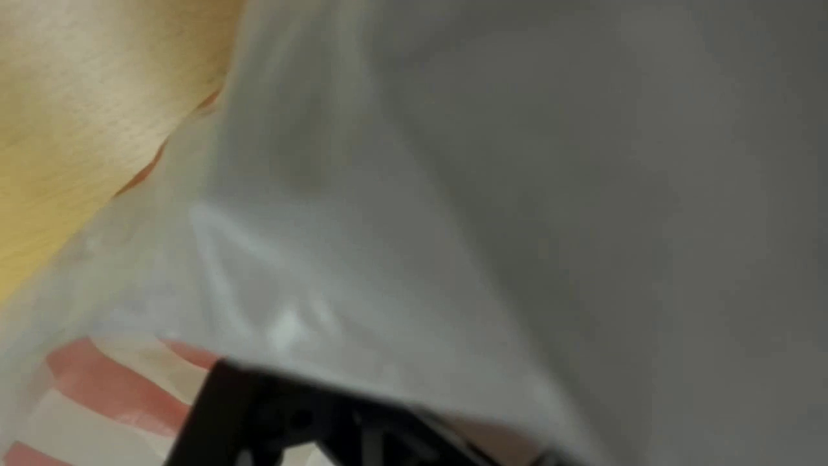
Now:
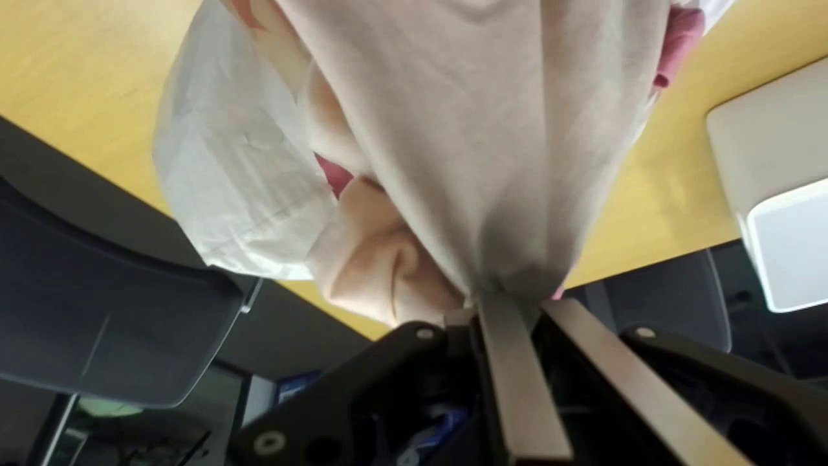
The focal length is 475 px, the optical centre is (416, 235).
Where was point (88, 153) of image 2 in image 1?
out of view
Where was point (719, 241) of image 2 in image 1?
out of view
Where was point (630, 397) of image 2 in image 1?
on the gripper
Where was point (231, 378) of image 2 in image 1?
out of view
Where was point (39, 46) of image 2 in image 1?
out of view
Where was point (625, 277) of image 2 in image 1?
out of view
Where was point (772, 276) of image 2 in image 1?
out of view
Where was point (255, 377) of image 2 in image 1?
out of view
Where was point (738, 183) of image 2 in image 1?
out of view
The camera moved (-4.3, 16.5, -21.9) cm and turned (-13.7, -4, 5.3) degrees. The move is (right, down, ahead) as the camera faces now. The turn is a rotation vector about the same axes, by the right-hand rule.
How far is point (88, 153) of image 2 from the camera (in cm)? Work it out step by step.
Same point in image 1: out of view, so can't triangulate
Estimated depth ≈ 64.4 cm
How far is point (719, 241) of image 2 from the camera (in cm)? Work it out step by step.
Same point in image 1: out of view, so can't triangulate
Estimated depth ≈ 80.7 cm
